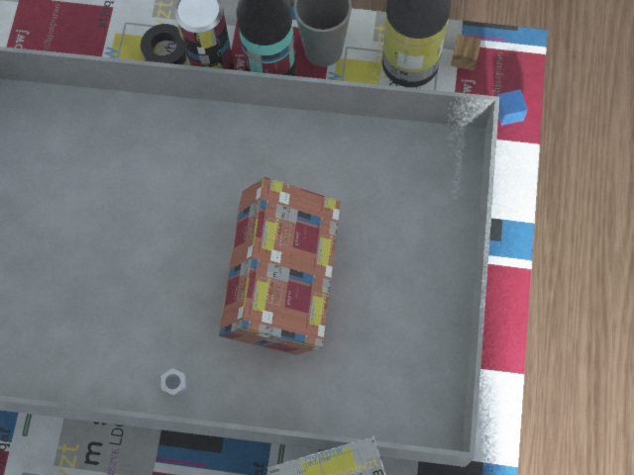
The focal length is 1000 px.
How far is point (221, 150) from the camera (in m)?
1.178
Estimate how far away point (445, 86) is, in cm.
120.4
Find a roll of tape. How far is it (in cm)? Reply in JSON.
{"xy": [158, 37], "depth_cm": 122.1}
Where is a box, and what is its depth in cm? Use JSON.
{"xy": [280, 268], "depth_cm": 104.3}
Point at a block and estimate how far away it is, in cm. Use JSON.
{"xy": [511, 107], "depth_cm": 116.3}
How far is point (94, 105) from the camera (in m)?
1.201
